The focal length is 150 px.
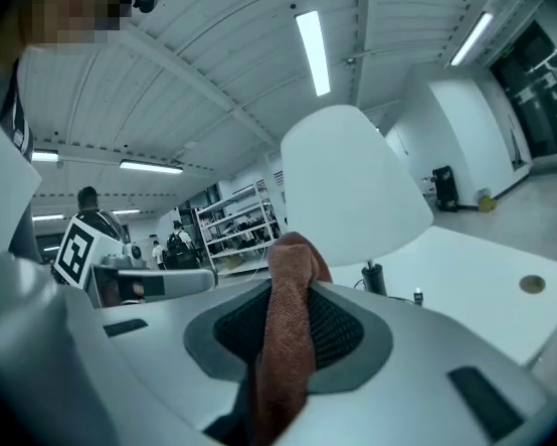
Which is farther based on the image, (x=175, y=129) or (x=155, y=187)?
(x=155, y=187)

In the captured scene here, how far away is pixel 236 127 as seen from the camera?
8.286 ft

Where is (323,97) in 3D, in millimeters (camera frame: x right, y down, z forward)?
(801, -2307, 2177)

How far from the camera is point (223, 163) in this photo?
3807mm

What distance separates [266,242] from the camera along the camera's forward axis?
10.947ft

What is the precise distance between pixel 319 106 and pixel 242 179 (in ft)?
12.21

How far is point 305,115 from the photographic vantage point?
266.4cm

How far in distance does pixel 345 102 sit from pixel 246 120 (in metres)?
2.09

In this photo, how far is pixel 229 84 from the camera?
1.51m

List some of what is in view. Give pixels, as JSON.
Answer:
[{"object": "lamp", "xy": [354, 189]}, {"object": "folded strip", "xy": [290, 335]}]

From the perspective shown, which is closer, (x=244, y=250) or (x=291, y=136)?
(x=291, y=136)

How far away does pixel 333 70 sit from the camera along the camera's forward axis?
156.7cm

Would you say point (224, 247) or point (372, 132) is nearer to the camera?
point (372, 132)

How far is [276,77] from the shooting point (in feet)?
5.17

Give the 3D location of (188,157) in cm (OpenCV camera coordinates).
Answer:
(-203.0, -140.6, 295.3)

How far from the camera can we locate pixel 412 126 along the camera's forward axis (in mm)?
2203

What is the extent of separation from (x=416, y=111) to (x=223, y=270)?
5.99 m

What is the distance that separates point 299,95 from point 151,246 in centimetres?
681.0
